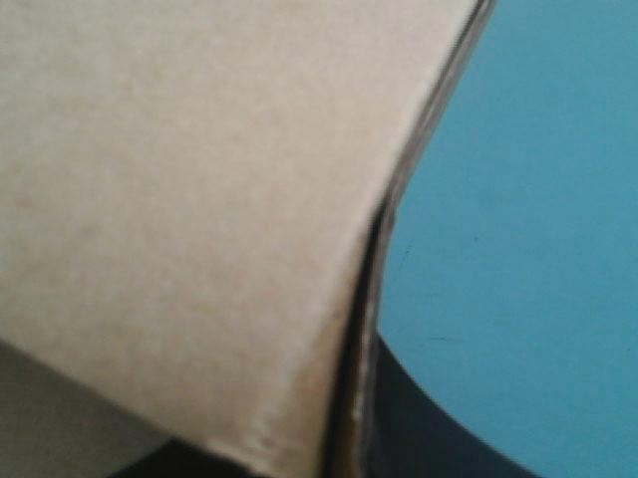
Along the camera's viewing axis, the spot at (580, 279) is 25.3 cm out.
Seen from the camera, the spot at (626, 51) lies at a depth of 29.8 cm.
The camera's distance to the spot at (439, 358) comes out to 23.9 cm.
